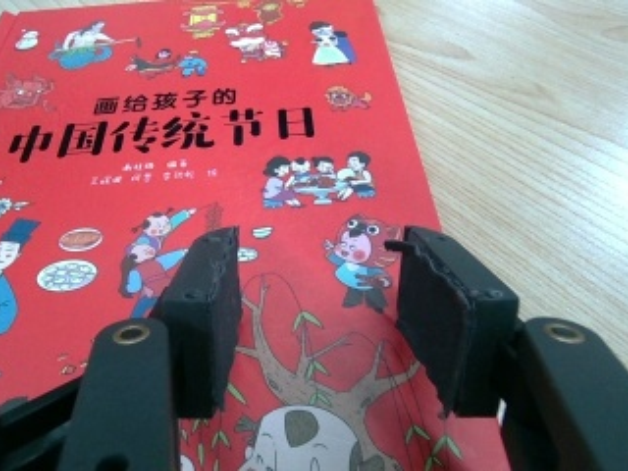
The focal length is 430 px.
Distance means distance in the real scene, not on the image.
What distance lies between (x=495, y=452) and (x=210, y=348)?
2.73 inches

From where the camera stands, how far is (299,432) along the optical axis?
98mm

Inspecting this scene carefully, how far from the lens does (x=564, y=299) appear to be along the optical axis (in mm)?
128

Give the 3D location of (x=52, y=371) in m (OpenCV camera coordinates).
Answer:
(-0.066, 0.035, 0.103)

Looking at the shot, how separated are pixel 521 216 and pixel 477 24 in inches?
4.29

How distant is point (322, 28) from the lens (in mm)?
182

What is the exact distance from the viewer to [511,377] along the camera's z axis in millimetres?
69

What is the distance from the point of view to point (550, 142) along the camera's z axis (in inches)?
6.37

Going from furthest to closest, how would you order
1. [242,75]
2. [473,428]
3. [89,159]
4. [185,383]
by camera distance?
[242,75], [89,159], [473,428], [185,383]

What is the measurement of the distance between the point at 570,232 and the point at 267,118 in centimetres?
10.7

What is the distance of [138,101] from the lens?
0.518 ft

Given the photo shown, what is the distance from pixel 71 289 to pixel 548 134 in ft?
0.561

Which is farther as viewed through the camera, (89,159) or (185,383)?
(89,159)

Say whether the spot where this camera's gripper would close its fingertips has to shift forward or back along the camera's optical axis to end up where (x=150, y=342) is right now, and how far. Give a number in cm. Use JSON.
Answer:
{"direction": "back", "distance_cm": 5.2}

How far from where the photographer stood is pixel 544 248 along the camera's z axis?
13.8cm

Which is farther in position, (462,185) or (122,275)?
(462,185)

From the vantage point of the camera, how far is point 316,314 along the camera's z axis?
113 millimetres

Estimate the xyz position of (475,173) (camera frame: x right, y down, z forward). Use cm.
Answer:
(5.7, -2.2, 15.4)

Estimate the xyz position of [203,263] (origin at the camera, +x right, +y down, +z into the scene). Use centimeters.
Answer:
(-2.0, 0.5, 7.5)

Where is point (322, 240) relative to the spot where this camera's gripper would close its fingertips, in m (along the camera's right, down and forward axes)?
(0.001, -0.005, 0.013)

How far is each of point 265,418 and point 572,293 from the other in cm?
9.5

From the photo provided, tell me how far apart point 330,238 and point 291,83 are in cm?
7.1

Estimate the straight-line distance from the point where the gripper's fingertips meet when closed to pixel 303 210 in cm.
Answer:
2.3

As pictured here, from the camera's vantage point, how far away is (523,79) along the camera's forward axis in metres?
0.180

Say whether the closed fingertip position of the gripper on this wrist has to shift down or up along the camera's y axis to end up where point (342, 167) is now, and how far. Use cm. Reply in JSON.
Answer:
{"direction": "up", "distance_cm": 2.8}

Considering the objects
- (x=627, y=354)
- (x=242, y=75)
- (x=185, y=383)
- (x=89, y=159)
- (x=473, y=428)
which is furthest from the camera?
(x=242, y=75)
